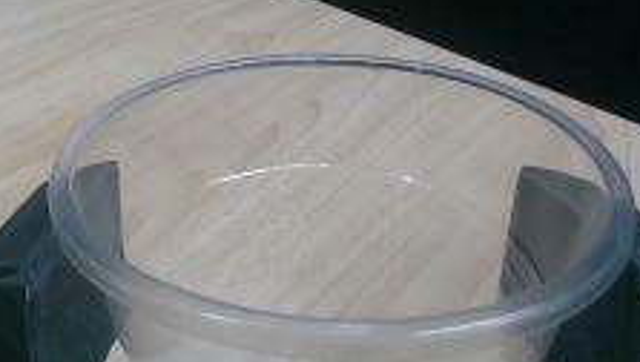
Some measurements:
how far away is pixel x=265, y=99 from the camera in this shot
11.8 centimetres

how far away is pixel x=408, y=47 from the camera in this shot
37.0 centimetres

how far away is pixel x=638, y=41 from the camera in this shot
100.4 centimetres

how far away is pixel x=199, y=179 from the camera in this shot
11.7 centimetres

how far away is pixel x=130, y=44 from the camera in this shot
32.9 centimetres

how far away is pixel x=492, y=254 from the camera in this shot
11.2 centimetres

